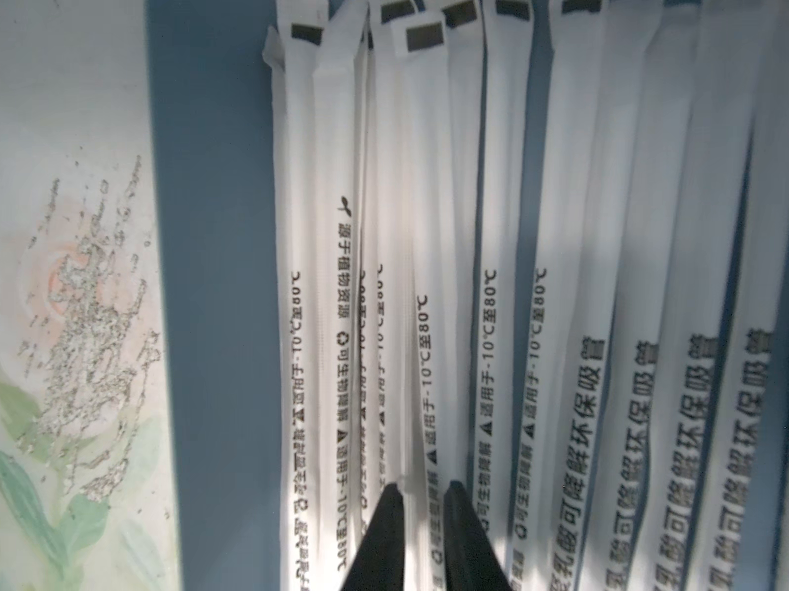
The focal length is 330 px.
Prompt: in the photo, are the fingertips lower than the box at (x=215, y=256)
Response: Yes.

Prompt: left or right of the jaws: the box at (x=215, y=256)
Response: Hmm, left.

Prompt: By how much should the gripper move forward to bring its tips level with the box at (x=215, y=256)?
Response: Something like 0.9 inches.

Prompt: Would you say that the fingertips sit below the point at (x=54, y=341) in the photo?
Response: Yes.

